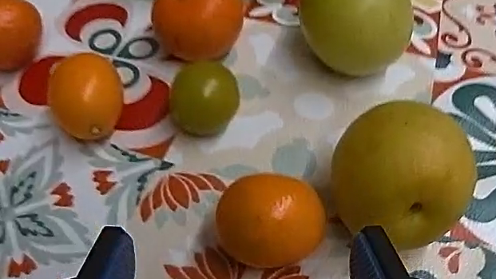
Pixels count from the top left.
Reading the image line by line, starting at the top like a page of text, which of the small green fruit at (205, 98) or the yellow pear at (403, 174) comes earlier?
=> the small green fruit
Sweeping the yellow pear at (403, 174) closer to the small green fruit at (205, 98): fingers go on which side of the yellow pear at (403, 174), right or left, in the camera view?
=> right
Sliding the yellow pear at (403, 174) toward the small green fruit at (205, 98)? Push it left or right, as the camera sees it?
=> left
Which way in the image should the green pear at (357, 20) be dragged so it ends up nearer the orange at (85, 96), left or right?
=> left
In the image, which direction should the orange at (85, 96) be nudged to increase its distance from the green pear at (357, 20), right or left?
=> left
